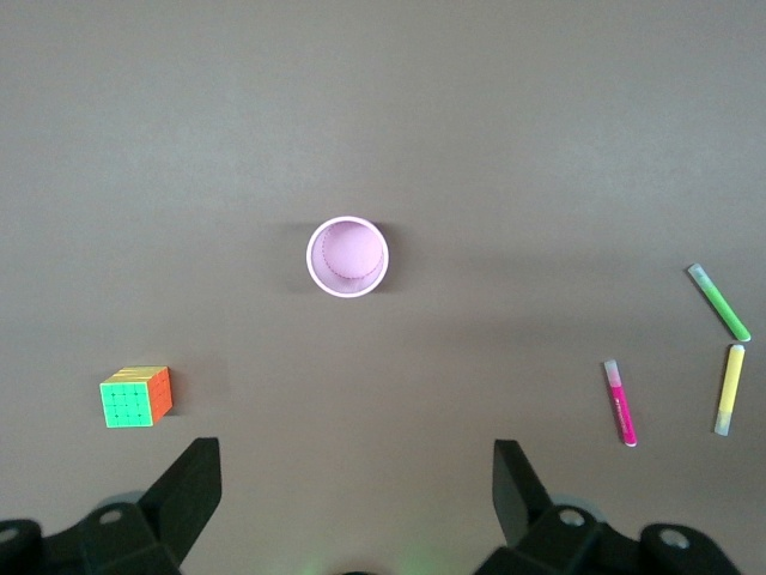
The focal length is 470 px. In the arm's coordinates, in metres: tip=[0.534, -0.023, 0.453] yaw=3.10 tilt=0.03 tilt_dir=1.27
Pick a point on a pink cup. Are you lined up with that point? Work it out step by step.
Pink cup: at (347, 254)
Going straight down, the gripper lands at: (382, 298)
Gap right in the picture ≈ -0.043 m
Gap up in the picture ≈ 0.059 m
Picture right, in the arm's axes = (cos(yaw), sin(yaw)) = (cos(3.10), sin(3.10)) = (-0.999, 0.042)
Picture up, in the arm's axes = (-sin(yaw), cos(yaw)) = (-0.042, -0.999)
Move = gap right × picture right + gap up × picture up = -0.043 × (-0.999, 0.042) + 0.059 × (-0.042, -0.999) = (0.040, -0.061) m
Target = tip + move = (0.534, -0.023) + (0.040, -0.061) = (0.574, -0.084) m
Length of the move = √(0.040² + (-0.061)²) = 0.073 m
Lined up (within 0.02 m)? 0.073 ≥ 0.02, so no
